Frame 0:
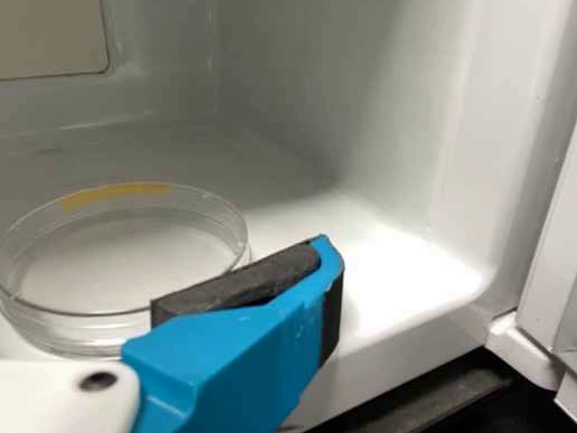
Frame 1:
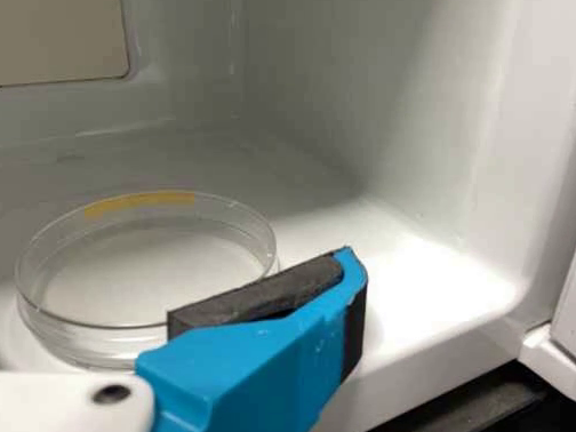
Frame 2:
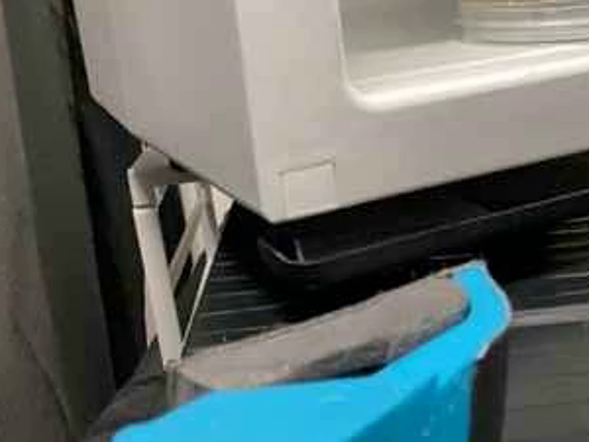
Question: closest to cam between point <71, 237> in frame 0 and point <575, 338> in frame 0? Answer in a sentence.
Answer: Of point <71, 237> in frame 0 and point <575, 338> in frame 0, the shallower in depth is point <575, 338> in frame 0.

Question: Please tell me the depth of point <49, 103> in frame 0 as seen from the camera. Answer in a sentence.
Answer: The range from the camera to point <49, 103> in frame 0 is 0.364 m.

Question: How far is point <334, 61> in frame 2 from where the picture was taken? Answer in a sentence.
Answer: The range from the camera to point <334, 61> in frame 2 is 0.295 m.

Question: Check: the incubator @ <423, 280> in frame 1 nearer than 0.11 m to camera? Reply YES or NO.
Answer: NO

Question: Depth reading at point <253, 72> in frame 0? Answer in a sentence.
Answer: Looking through the camera, point <253, 72> in frame 0 is about 0.364 m away.

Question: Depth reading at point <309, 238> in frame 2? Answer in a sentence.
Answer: The distance between the lens and point <309, 238> in frame 2 is 0.323 m.

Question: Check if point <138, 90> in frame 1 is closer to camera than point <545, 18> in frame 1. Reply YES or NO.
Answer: NO

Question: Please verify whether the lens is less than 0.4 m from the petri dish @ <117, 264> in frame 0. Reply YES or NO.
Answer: YES

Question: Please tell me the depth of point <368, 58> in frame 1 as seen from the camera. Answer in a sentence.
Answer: Seen from the camera, point <368, 58> in frame 1 lies at a depth of 0.275 m.

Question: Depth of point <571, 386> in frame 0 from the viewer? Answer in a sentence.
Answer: The z-distance from the camera to point <571, 386> in frame 0 is 0.196 m.

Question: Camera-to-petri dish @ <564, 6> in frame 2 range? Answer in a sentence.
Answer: The photo places the petri dish @ <564, 6> in frame 2 at a depth of 0.368 m.

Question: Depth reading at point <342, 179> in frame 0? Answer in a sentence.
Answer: From where the picture was taken, point <342, 179> in frame 0 is about 0.294 m away.

